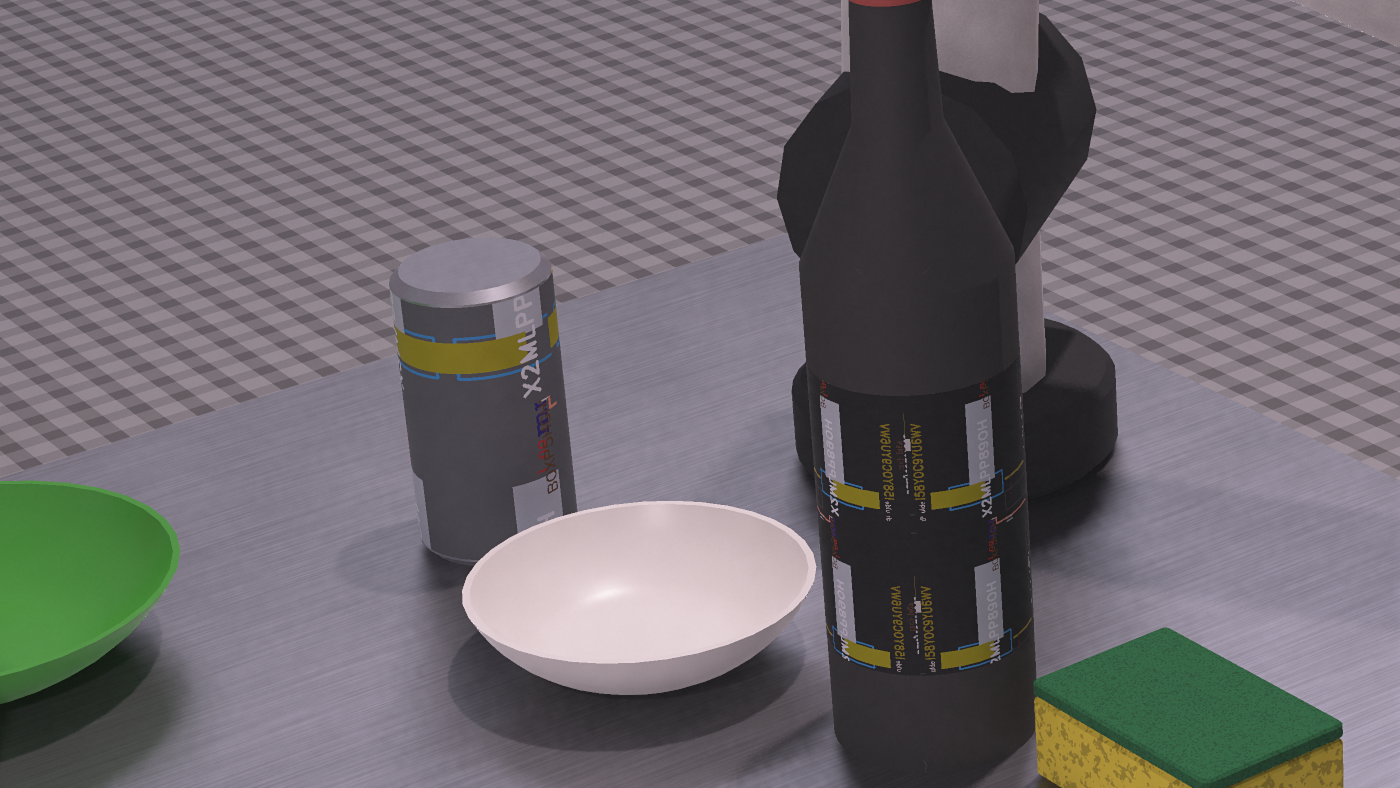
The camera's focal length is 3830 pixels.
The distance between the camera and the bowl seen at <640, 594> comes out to 5.0 feet.
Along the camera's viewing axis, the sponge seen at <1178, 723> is 4.4 feet out.
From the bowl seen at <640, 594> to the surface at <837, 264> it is 0.8 feet.
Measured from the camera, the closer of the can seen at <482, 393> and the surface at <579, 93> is the can seen at <482, 393>.
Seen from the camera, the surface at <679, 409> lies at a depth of 5.6 feet.
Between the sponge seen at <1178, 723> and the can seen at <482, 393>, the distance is 1.1 feet.
